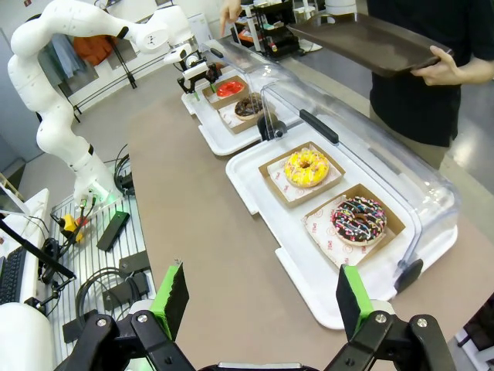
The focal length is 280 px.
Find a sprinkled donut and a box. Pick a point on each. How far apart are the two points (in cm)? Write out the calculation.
Sprinkled donut: at (359, 220), depth ≈ 45.0 cm
Box: at (302, 193), depth ≈ 56.6 cm
Offset in the image plane ≈ 8.9 cm
Depth offset = 56.6 - 45.0 = 11.6 cm
Total distance = sqrt(offset in the image plane^2 + depth offset^2) = sqrt(8.9^2 + 11.6^2) = 14.6 cm
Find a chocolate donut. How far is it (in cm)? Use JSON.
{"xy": [248, 107], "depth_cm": 78.9}
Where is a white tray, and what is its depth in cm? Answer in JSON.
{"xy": [311, 270], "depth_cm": 45.7}
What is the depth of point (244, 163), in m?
0.657
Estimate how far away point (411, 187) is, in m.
0.326
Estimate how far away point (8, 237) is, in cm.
91.3
